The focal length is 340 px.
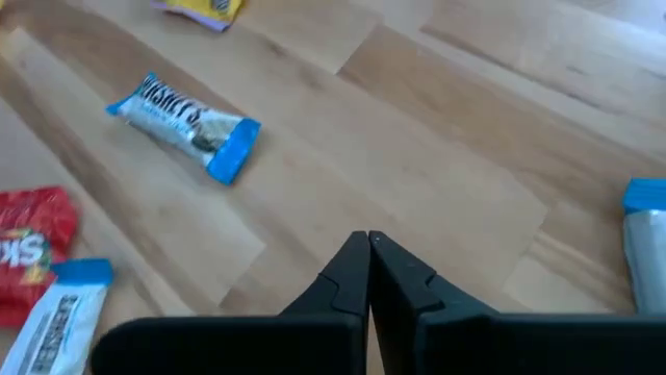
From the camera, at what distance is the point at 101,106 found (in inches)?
8.14

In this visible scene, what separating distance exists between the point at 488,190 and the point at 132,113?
0.18m

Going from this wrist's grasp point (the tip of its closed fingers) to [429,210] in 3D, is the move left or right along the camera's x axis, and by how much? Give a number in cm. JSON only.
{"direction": "right", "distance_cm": 2.7}

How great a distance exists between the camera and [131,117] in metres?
0.18

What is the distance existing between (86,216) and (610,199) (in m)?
0.25

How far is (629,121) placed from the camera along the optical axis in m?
0.14

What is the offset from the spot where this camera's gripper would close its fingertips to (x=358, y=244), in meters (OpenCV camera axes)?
(-0.005, -0.003, -0.016)

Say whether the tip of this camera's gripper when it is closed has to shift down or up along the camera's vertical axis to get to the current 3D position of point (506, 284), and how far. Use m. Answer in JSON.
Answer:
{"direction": "down", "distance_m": 0.018}

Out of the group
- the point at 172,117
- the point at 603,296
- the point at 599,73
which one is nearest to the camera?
the point at 603,296

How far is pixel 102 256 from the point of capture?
0.17 m

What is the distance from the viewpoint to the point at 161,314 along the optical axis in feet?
0.50

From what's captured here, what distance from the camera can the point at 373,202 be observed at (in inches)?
5.85

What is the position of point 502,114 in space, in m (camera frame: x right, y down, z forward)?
(0.072, -0.033, 0.149)

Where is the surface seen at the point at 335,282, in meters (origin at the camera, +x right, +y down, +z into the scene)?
(-0.001, 0.020, 0.070)

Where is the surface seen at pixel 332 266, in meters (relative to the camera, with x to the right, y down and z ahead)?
(-0.002, 0.018, 0.078)

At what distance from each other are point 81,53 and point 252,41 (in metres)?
0.13

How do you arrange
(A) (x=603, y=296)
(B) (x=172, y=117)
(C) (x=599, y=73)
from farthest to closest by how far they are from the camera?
(B) (x=172, y=117) > (C) (x=599, y=73) > (A) (x=603, y=296)

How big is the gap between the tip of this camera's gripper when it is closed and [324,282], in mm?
41

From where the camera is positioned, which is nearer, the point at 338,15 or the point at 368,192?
the point at 368,192

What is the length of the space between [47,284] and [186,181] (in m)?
0.08

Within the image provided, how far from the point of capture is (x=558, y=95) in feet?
0.48

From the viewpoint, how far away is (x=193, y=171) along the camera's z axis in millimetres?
175

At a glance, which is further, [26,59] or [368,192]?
[26,59]

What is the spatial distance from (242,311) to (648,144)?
0.18 metres

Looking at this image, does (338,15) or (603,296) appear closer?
(603,296)

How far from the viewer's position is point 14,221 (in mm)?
177

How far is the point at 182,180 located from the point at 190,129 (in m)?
0.03
